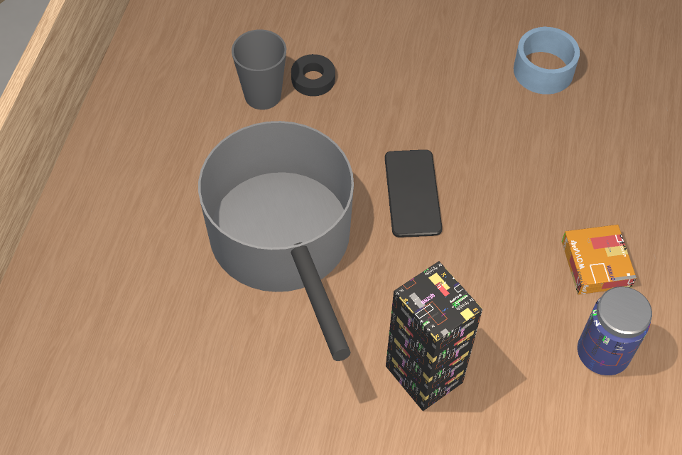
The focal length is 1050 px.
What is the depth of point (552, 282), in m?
1.412
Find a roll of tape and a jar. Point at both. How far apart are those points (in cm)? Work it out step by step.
Roll of tape: at (311, 84), depth ≈ 156.4 cm
Jar: at (614, 330), depth ≈ 124.3 cm
Difference across the image ≈ 49.7 cm
Depth difference = 156.4 − 124.3 = 32.1 cm
Straight-line distance = √(difference across the image² + depth difference²) = √(49.7² + 32.1²) = 59.2 cm
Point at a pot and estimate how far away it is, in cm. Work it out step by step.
Position in the image: (280, 209)
Edges: (208, 239), (348, 241)
Size in pixels = √((348 − 208)² + (241 − 239)²) = 140 px
True size ≈ 18.3 cm
Distance = focal length × true size ÷ size in pixels = 1050 × 18.3 ÷ 140 = 137.2 cm
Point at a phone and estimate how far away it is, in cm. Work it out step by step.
Position in the image: (413, 193)
Edges: (389, 195), (437, 190)
Size in pixels = √((437 − 389)² + (195 − 190)²) = 48 px
True size ≈ 6.8 cm
Distance = focal length × true size ÷ size in pixels = 1050 × 6.8 ÷ 48 = 148.8 cm
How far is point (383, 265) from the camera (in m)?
1.424
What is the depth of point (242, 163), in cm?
145.4
